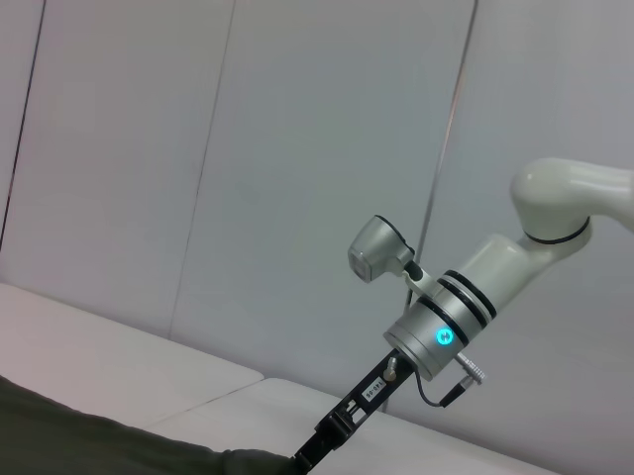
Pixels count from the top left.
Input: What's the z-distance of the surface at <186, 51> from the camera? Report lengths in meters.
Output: 0.929 meters
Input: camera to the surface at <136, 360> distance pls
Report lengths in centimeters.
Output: 82.6 centimeters
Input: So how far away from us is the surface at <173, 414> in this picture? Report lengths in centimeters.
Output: 66.8 centimeters
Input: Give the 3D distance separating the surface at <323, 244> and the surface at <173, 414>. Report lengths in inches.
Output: 12.6 inches
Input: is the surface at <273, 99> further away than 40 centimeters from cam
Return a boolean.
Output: true
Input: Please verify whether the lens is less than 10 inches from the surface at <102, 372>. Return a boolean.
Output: false
